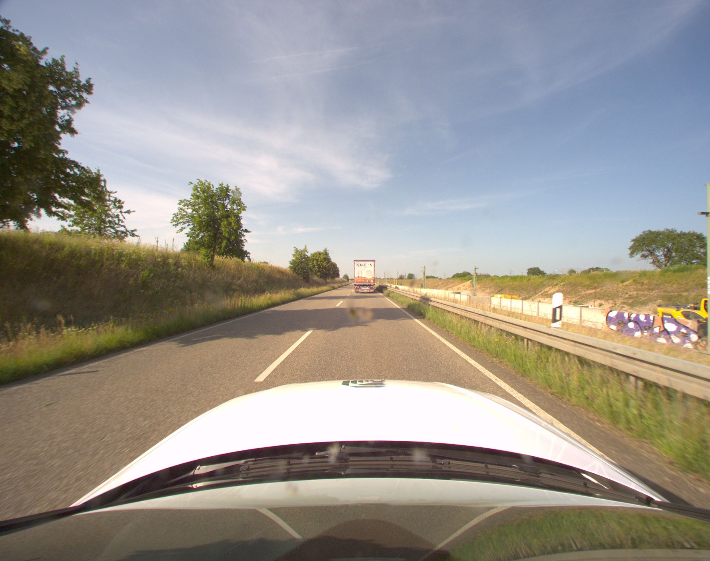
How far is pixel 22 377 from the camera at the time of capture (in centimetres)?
438

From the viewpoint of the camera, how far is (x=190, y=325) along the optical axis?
28.4 feet

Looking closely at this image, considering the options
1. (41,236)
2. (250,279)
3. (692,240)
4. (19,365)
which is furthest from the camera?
(692,240)

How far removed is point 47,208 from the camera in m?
9.47

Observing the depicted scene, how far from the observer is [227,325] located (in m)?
9.54

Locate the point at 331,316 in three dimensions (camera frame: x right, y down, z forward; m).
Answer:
(-1.22, 1.60, 11.42)

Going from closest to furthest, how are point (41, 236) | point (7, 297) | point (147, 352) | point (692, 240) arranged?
point (147, 352), point (7, 297), point (41, 236), point (692, 240)

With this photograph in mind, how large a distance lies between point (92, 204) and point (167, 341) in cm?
804

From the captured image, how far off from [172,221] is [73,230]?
8024 mm

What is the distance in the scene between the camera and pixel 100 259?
40.2ft

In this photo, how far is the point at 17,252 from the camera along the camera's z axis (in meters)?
9.19

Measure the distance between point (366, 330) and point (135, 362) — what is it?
5464mm

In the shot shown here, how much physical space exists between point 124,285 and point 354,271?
22048 millimetres

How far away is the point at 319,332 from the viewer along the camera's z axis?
304 inches

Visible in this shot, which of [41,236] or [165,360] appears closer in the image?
[165,360]

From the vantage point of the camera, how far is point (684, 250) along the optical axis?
62582 millimetres

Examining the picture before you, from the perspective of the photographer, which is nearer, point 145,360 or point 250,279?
point 145,360

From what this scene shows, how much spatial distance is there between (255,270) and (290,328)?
20.2m

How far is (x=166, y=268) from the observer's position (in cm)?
1565

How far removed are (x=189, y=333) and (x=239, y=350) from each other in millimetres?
3316

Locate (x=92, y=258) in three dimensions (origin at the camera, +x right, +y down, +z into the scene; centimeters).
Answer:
(-1211, -93, 1204)

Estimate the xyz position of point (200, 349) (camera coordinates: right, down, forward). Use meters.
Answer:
(-3.60, 1.58, 6.01)

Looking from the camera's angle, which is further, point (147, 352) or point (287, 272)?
point (287, 272)
